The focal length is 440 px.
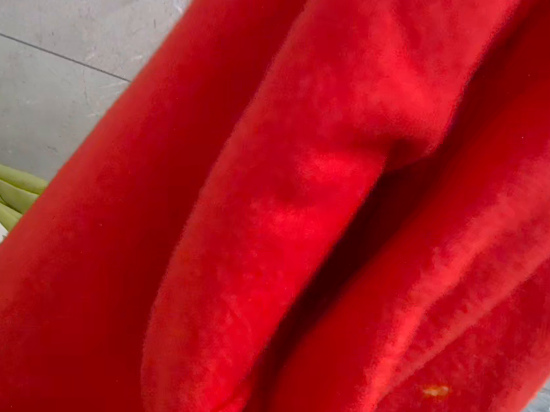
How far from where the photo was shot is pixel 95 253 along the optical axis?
0.286 feet

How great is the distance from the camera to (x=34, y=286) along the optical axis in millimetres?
88

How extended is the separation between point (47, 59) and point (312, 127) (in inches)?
15.45

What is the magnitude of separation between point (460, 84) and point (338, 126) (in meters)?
0.018

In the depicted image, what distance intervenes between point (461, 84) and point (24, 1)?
0.403m

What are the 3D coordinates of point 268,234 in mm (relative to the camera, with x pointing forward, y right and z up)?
(63, -1, -4)

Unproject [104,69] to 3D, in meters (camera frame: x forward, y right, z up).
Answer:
(0.392, -0.155, 0.114)

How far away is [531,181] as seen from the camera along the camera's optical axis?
0.228 feet

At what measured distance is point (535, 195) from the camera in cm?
7.0

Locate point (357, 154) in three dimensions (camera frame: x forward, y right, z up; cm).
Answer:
(6.5, 1.1, 0.6)

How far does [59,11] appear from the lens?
369 millimetres

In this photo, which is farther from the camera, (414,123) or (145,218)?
(145,218)

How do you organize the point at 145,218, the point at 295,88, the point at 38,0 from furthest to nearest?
1. the point at 38,0
2. the point at 145,218
3. the point at 295,88

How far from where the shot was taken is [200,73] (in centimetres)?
7.9

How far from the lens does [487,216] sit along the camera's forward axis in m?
0.070

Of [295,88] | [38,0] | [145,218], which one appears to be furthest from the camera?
[38,0]

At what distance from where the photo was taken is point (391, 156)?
2.73 inches

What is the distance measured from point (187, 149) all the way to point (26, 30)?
370mm

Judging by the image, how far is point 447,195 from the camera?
72 mm

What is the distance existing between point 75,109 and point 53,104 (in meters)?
0.019

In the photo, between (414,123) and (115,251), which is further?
(115,251)

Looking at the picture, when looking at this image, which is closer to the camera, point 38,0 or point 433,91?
point 433,91

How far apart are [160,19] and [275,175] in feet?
1.226
